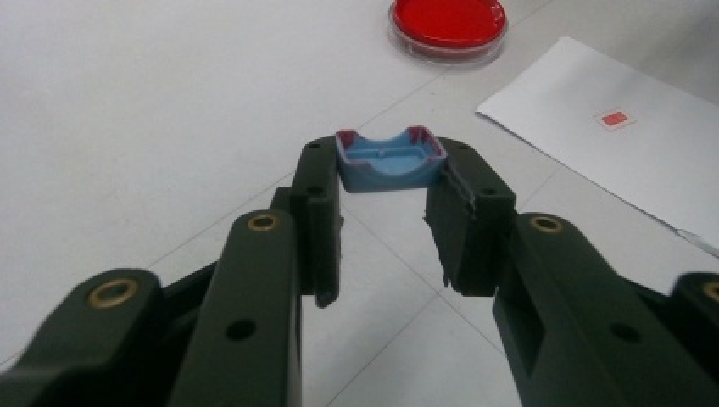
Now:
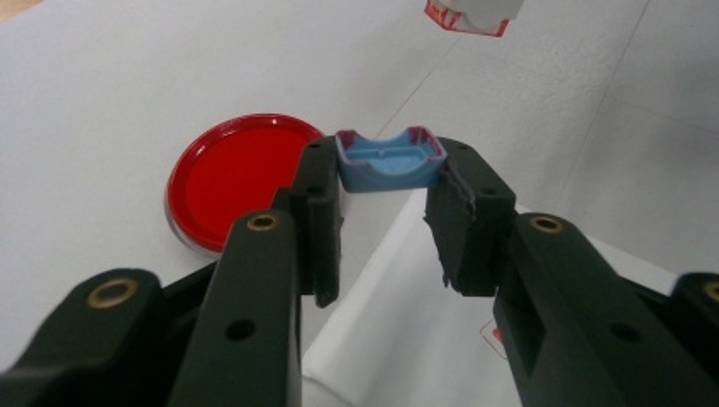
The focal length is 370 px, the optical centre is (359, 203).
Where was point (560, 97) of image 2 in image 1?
[668, 17]
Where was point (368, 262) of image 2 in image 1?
[519, 75]
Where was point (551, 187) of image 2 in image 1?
[652, 62]
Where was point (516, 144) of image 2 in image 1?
[628, 37]
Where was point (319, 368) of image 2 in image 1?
[488, 114]
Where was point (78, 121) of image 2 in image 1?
out of view
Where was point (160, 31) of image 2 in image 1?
out of view
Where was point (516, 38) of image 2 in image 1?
out of view
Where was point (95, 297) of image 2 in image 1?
on the gripper
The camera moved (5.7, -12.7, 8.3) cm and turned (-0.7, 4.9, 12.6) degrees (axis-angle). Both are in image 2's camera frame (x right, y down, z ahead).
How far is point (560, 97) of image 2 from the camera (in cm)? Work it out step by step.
Match in image 1: (668, 17)
Lens distortion: small
Corrected for the turn = (668, 17) rotated by (0.7, -4.9, -12.6) degrees = (575, -34)
Parallax in y = -34 − 97 = -131 px
Pixels from centre = -34 − 203 = -237 px
Depth = (focal length × move down − pixels from centre × move ahead) / parallax = (370 × (-12.7) − (-237) × 8.3) / (-131) = (-4699 − (-1967.1)) / (-131) = -2731.9 / (-131) = 20.9 cm
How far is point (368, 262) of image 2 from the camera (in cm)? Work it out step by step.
Match in image 1: (519, 75)
Lens distortion: small
Corrected for the turn = (519, 75) rotated by (0.7, -4.9, -12.6) degrees = (453, 46)
Parallax in y = 46 − 262 = -216 px
Pixels from centre = 46 − 203 = -157 px
Depth = (focal length × move down − pixels from centre × move ahead) / parallax = (370 × (-12.7) − (-157) × 8.3) / (-216) = (-4699 − (-1303.1)) / (-216) = -3395.9 / (-216) = 15.7 cm
